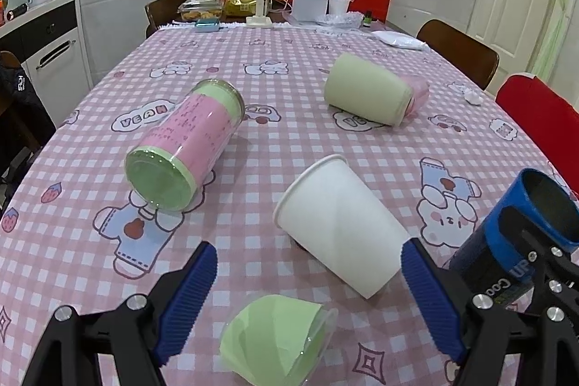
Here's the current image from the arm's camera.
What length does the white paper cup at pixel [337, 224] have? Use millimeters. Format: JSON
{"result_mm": 86}

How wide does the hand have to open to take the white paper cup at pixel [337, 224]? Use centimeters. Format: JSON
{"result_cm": 5.7}

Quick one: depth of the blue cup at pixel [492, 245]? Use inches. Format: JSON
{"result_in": 5.5}

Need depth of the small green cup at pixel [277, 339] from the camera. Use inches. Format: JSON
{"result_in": 4.4}

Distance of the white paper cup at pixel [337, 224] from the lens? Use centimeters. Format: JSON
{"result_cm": 17.3}

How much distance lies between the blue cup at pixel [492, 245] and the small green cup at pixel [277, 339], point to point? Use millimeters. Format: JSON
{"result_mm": 131}

